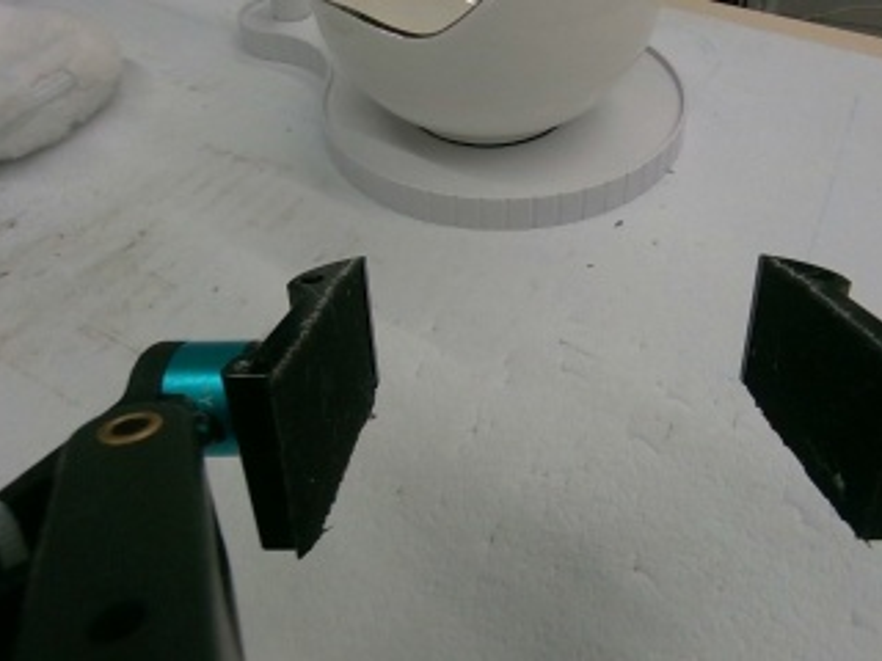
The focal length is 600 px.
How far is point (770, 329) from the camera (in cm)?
10.6
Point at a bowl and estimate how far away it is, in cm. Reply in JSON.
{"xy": [486, 61], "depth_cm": 19.2}
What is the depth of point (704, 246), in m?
0.23
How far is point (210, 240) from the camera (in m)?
0.23
